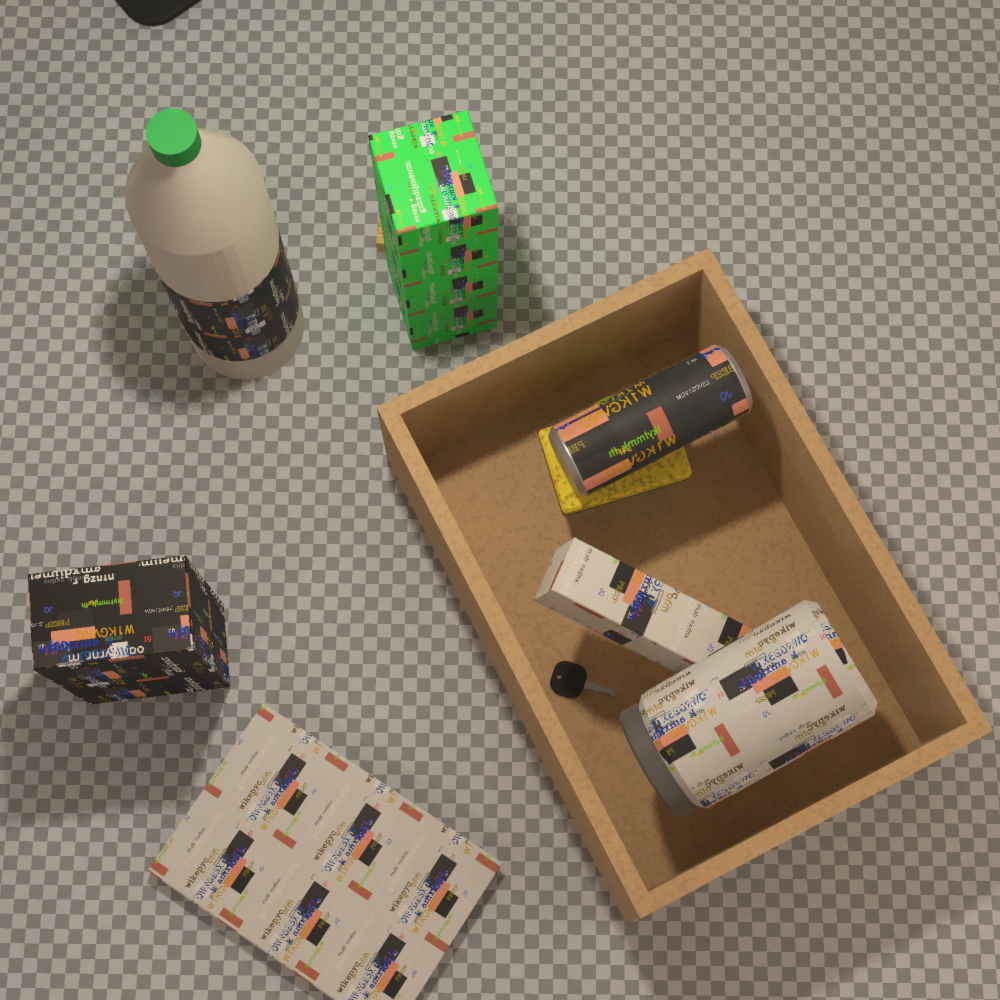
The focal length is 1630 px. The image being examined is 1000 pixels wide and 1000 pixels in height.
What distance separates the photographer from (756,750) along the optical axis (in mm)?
1023

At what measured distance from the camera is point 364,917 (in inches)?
44.38

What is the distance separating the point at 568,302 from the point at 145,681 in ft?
1.414

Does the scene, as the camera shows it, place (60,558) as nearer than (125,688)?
No

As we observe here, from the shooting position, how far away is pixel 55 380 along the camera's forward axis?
1243mm

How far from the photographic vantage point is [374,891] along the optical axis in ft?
3.713

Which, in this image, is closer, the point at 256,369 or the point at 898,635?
the point at 898,635

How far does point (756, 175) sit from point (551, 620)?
1.297ft

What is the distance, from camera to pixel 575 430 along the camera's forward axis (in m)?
1.095

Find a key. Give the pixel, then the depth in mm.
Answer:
[574, 681], 1178 mm

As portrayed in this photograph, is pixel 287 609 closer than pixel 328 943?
No

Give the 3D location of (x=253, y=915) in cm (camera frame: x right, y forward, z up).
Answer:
(-17.0, 112.7, -28.7)

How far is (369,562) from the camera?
120.7 centimetres

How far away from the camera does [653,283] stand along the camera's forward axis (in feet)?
3.734

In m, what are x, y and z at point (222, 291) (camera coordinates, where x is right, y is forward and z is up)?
(-0.184, 1.080, 0.138)

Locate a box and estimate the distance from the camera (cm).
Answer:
(128,630), 103.4 cm

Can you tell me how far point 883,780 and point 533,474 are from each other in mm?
345

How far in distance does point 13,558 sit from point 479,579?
36.8 cm

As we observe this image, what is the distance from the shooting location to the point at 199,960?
1.132 meters
